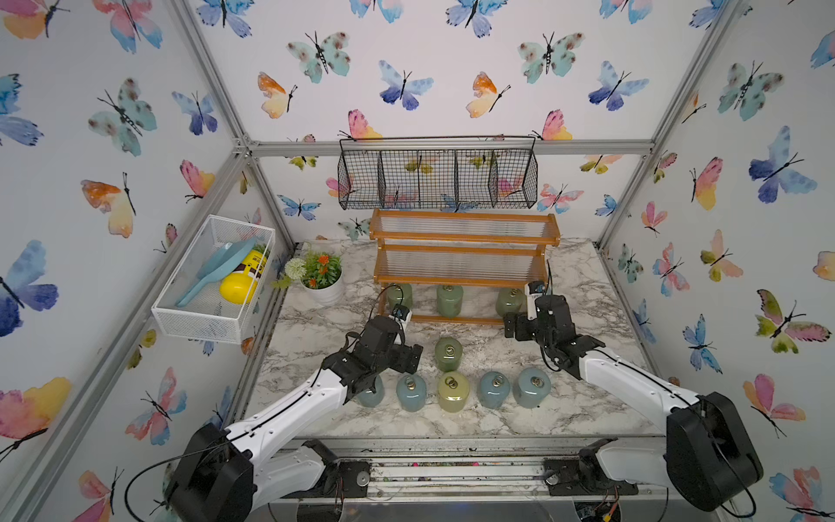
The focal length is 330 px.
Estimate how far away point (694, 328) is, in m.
0.837
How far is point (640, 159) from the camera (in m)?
0.995
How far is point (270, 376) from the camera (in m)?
0.918
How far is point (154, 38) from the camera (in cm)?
67.3
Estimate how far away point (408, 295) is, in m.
0.989
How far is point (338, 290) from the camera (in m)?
0.996
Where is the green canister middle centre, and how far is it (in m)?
(448, 351), 0.864 m
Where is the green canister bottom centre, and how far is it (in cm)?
(450, 296), 97.0 cm
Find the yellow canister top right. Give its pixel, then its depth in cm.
(453, 388), 80.1 cm
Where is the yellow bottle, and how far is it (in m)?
(238, 288), 0.711 m
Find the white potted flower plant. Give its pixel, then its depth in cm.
(320, 275), 96.6 cm
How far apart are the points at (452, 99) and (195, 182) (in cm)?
68.3
